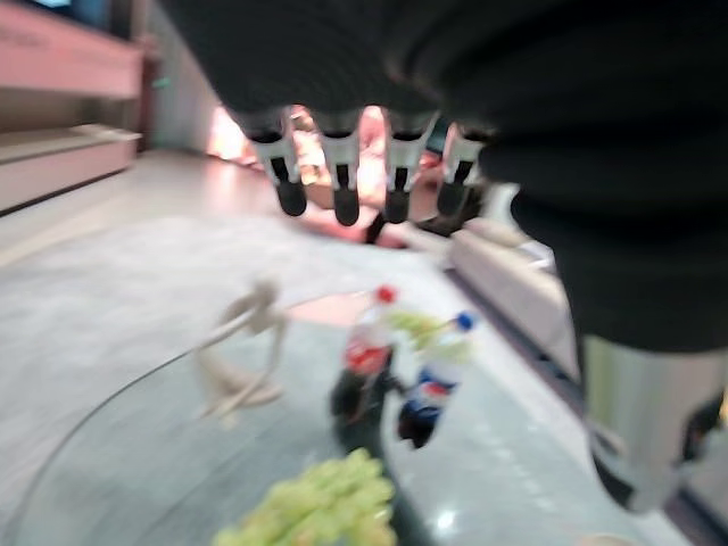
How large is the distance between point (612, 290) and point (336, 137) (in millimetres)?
100

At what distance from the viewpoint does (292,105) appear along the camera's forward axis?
0.283 ft

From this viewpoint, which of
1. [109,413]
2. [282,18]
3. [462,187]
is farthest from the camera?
[109,413]

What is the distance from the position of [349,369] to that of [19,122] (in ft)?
6.646

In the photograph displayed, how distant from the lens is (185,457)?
1.283 feet

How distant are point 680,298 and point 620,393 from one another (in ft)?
0.074

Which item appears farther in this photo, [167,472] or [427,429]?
[427,429]

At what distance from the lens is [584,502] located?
554 mm

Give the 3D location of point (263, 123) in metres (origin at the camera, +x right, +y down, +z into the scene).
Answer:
(-0.030, -0.046, 0.097)

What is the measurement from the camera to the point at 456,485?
0.495m

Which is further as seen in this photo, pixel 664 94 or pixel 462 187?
pixel 462 187

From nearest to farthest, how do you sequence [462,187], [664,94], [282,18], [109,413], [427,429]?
[664,94] → [282,18] → [462,187] → [109,413] → [427,429]

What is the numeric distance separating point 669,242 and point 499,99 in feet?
0.096

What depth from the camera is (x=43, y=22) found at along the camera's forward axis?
1.353 m

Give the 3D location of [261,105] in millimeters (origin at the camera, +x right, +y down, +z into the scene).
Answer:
(-27, -44, 84)

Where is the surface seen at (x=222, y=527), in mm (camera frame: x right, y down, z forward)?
(-147, 229, 346)

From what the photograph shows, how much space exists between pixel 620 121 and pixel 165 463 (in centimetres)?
46.6

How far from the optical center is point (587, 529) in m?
0.506

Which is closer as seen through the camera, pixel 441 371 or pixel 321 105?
pixel 321 105

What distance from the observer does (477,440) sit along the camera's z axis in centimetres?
59.4

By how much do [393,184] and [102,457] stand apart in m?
0.411

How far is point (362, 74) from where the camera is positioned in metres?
0.072

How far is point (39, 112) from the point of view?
5.358 ft
